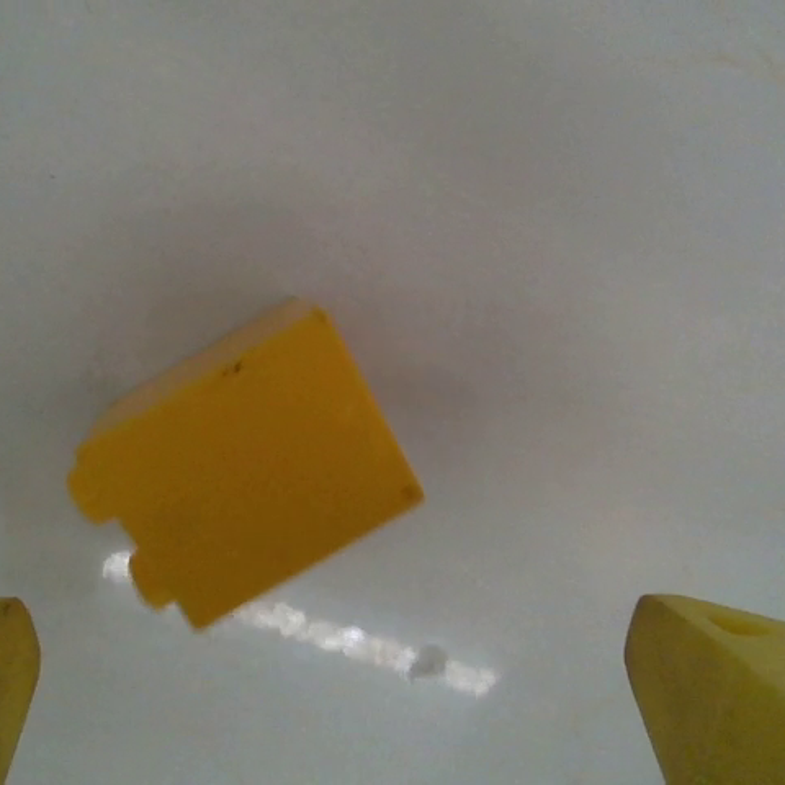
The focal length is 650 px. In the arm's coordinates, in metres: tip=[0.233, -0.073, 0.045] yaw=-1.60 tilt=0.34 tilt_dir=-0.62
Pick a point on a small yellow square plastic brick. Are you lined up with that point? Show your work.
Small yellow square plastic brick: pixel (246, 465)
Spot straight below the gripper: (299, 547)
Error right in the image ≈ -0.012 m
Error up in the image ≈ 0.026 m
Image right, in the arm's axes = (cos(yaw), sin(yaw)) = (cos(-1.60), sin(-1.60)) = (-0.029, -1.000)
Image up, in the arm's axes = (-sin(yaw), cos(yaw)) = (1.000, -0.029)
Move = error right · image right + error up · image up = -0.012 · (-0.029, -1.000) + 0.026 · (1.000, -0.029) = (0.026, 0.011) m
New position = tip + move = (0.233, -0.073) + (0.026, 0.011) = (0.259, -0.062) m
Length of the move = √(0.026² + 0.011²) = 0.028 m
Lined up (within 0.02 m)? 0.028 ≥ 0.02, so no
